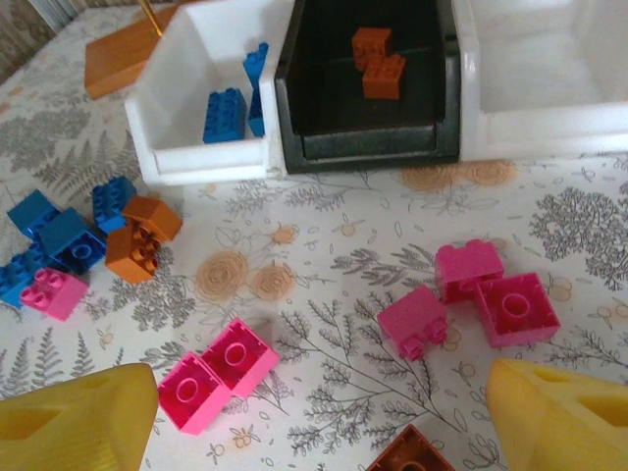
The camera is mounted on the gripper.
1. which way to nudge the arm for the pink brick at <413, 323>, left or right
right
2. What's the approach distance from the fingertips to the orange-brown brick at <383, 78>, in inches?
11.0
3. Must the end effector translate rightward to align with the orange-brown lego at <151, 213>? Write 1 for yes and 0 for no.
0
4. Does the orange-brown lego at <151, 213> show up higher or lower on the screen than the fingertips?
higher
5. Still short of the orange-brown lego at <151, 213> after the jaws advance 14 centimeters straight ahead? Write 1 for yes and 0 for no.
1
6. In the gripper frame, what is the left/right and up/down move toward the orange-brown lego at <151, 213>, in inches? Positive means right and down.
(-4.8, 1.3)
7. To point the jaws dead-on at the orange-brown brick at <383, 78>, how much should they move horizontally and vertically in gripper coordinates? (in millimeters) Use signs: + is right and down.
(57, -56)
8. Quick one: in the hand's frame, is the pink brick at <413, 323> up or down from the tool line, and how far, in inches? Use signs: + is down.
2.1
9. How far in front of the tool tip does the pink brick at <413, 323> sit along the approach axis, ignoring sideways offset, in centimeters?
8.9
